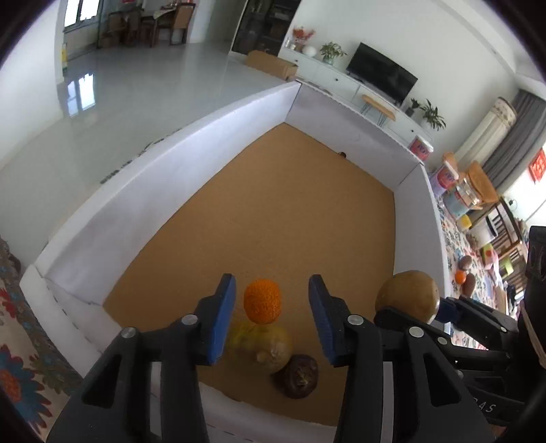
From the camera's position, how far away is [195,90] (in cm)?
149.6

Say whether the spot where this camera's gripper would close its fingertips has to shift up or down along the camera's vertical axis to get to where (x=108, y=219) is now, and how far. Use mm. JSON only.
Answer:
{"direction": "up", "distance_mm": 39}

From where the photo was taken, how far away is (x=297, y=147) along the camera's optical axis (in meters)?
0.356

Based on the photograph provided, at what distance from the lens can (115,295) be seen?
0.150 meters

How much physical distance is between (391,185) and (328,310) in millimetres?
400

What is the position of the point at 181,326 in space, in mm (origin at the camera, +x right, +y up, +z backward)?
(-35, -40, -71)

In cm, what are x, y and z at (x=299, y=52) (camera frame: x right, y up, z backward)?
(38.3, 233.1, -210.2)

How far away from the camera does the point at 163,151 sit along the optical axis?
144 mm

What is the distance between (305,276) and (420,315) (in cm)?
13.9

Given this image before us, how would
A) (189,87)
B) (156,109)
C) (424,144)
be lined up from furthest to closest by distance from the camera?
1. (189,87)
2. (156,109)
3. (424,144)

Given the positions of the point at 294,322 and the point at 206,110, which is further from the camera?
the point at 206,110

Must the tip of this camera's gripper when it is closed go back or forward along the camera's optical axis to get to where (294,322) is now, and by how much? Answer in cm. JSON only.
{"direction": "forward", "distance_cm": 6.3}

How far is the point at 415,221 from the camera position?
27.2 cm

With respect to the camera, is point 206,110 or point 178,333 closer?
point 178,333

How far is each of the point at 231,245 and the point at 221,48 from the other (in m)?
3.850

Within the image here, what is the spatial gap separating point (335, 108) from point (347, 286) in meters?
0.309

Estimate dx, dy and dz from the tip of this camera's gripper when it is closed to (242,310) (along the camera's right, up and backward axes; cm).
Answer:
(-2.6, -4.4, -5.2)

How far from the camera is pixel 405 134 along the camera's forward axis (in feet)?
7.129

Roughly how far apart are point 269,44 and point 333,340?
3.318 meters

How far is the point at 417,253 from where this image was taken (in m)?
0.235

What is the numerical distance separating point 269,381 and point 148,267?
0.156 meters

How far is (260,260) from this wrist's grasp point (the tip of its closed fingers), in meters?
0.090

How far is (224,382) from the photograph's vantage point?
0.468 ft

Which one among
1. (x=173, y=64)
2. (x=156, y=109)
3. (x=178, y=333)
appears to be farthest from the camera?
(x=173, y=64)

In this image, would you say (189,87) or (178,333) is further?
(189,87)

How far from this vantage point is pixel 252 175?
0.930ft

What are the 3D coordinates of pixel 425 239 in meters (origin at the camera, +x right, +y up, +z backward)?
(0.211, -0.019, -0.231)
